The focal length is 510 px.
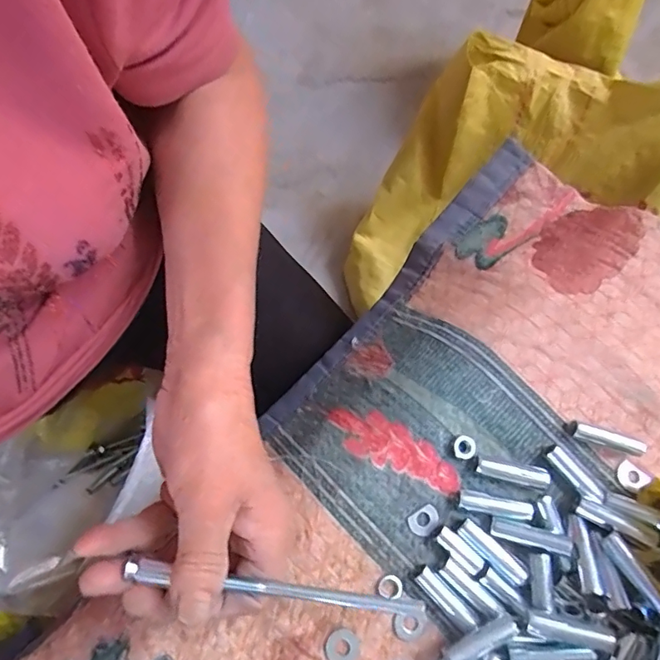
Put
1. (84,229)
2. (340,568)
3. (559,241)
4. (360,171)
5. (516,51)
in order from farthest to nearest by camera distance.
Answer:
(360,171) > (516,51) > (559,241) > (340,568) > (84,229)

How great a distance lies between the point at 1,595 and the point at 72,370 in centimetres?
28.5

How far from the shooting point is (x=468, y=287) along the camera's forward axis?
0.35 metres

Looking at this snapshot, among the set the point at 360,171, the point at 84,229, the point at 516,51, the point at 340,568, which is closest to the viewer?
the point at 84,229

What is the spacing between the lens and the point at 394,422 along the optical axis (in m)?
0.31

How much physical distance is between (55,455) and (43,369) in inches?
13.02

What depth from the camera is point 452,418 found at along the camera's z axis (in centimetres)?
30.9

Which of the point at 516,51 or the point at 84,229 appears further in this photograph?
the point at 516,51

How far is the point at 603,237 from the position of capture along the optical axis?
347mm

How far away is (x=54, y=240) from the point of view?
24.9 cm

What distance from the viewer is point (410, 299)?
376 mm

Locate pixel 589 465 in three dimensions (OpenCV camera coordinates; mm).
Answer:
(158, 82, 307)

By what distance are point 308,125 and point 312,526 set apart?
2.535ft

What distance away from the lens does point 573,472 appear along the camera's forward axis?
0.30 m

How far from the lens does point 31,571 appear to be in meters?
0.48

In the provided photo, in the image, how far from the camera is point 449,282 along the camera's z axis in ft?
1.19

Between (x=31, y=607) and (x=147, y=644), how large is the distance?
0.928 ft

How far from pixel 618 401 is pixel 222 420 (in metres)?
0.24

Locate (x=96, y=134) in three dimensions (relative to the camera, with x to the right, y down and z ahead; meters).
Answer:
(-0.109, -0.091, 0.236)

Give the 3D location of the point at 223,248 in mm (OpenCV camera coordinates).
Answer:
(-60, -46, 283)

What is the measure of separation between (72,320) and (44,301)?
22mm

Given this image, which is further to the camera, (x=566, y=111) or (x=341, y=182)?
(x=341, y=182)

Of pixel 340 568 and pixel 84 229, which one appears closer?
pixel 84 229
